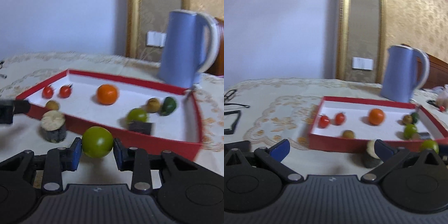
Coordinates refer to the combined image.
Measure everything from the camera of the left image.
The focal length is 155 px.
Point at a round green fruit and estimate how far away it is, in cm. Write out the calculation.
Pixel: (97, 141)
Opposite edges: (97, 126), (97, 158)
Size in pixels = 158 - 126 = 32 px
Real size ≈ 3.0 cm
Depth = focal length × real size / size in pixels = 155 × 3.0 / 32 = 14.5 cm
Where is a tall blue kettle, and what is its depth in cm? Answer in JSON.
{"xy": [186, 49], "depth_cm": 36.0}
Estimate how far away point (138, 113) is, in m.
0.227
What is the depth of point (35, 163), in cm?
8.4
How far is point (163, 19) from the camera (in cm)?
79.6
